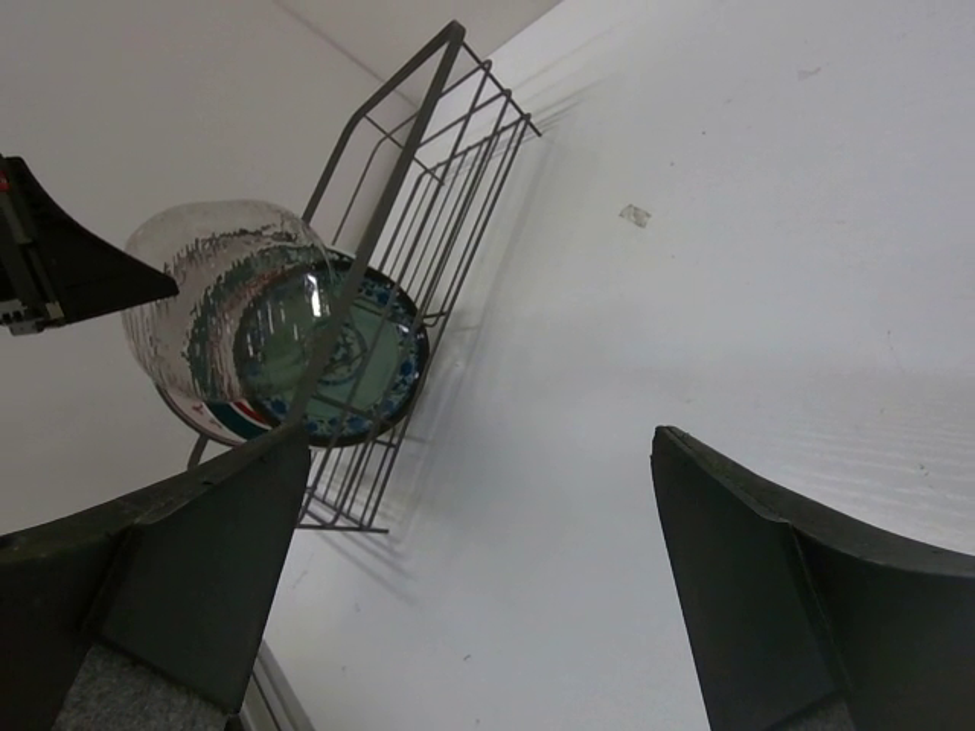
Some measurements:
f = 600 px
(1) how far do I still have to push forward to be even with the small pale fleck located at x=637, y=217
Tell me briefly.
Solution: 8.9 in or so.
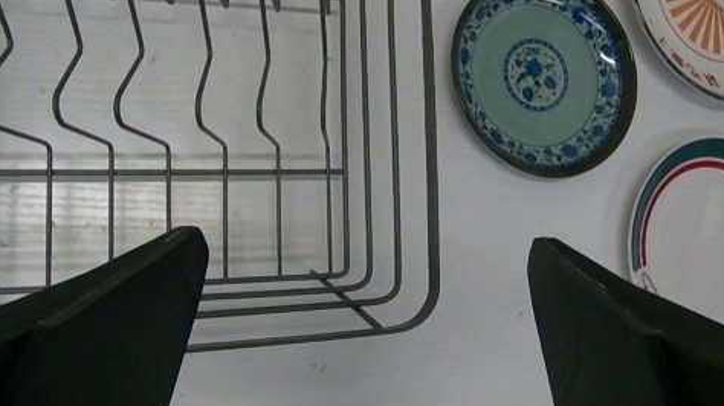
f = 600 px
(2) how far do I still have to push forward to be even with the rimmed plate located at x=718, y=235
Tell me briefly.
Solution: 7.2 in or so.
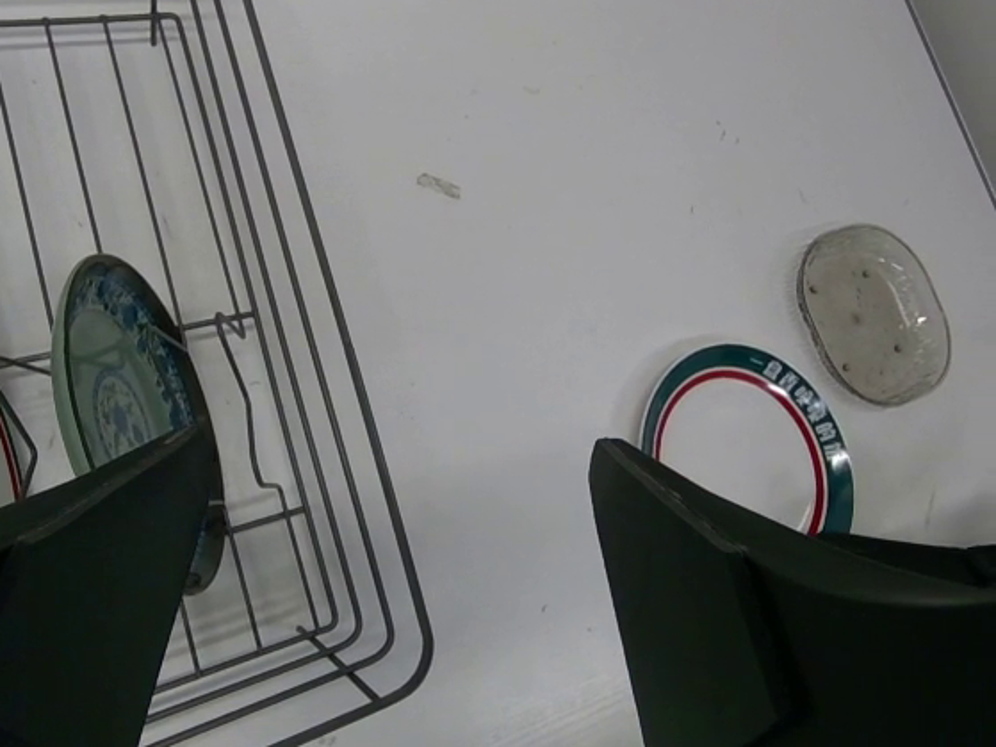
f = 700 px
(3) how far do I still have to push forward to be even with the dish rack located at x=72, y=104
Tell me briefly.
Solution: 11.4 in or so.
